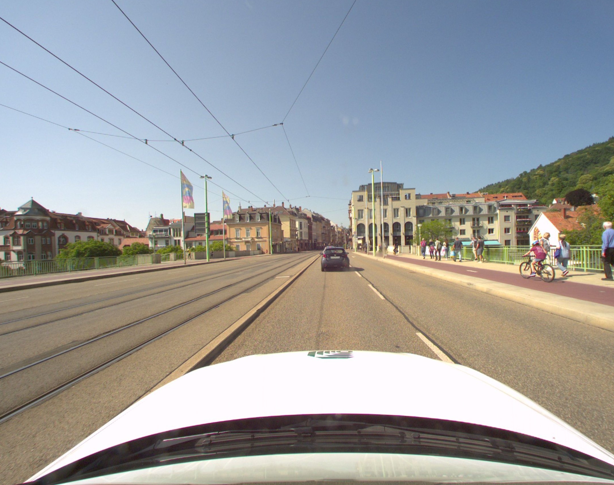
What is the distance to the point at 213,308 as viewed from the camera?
6720mm

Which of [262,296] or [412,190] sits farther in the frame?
[412,190]

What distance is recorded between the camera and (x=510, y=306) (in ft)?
20.7

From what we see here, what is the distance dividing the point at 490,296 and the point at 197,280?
11947 millimetres

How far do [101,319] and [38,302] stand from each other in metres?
5.50

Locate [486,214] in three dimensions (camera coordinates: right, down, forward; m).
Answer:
(41.59, -6.45, 61.06)

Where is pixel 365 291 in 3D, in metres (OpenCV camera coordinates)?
(1.98, 1.60, 9.04)

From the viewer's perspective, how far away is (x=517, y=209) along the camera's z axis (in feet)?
195

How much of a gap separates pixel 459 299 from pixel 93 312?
9357mm

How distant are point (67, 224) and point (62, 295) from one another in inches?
3754

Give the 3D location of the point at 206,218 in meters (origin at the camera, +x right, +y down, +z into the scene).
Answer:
(-12.43, -2.91, 35.60)

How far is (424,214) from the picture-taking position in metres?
65.1

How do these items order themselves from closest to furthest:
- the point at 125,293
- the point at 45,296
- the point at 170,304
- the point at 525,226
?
1. the point at 170,304
2. the point at 125,293
3. the point at 45,296
4. the point at 525,226

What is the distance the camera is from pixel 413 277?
41.6 ft

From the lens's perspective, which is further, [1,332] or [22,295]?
[22,295]

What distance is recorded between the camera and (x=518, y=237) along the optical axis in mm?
59470

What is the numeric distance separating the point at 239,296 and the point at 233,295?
476mm

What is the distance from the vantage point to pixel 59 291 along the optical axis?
1240 cm

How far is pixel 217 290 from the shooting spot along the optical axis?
10.1 metres

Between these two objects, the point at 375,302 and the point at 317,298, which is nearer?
the point at 375,302

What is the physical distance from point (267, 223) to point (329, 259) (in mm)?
55831

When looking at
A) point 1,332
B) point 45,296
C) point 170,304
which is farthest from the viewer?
point 45,296

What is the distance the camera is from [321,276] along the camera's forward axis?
13784 millimetres
